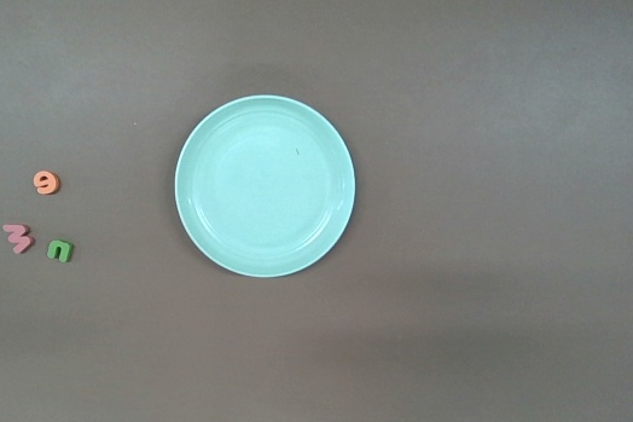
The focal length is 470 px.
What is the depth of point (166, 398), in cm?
60.0
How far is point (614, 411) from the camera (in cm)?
60.3
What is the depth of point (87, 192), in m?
0.541
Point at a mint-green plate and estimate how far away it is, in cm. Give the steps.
Pixel: (265, 186)
Opposite edges: (174, 186), (355, 186)
Span in pixels = 355 - 174 = 181 px
Physical span ~ 20.0 cm
Depth = focal length * physical span / span in pixels = 470 * 20.0 / 181 = 51.9 cm
